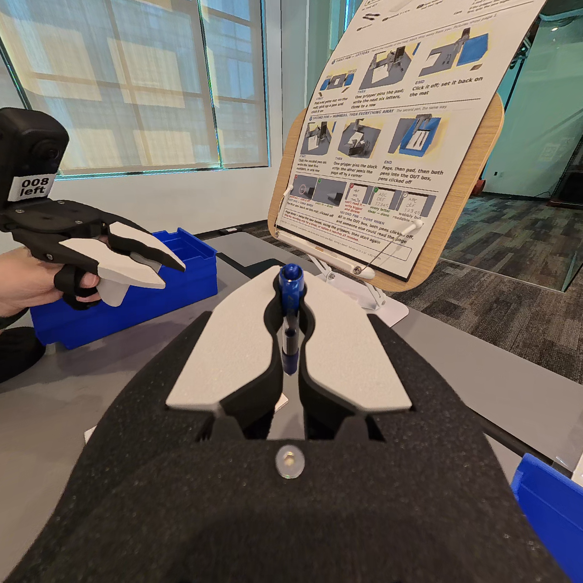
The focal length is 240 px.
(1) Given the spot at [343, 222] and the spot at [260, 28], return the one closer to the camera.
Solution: the spot at [343, 222]
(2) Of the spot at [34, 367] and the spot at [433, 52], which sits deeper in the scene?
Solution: the spot at [34, 367]
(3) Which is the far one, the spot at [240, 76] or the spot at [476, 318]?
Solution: the spot at [240, 76]
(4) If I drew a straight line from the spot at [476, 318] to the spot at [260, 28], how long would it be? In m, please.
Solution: 3.65 meters
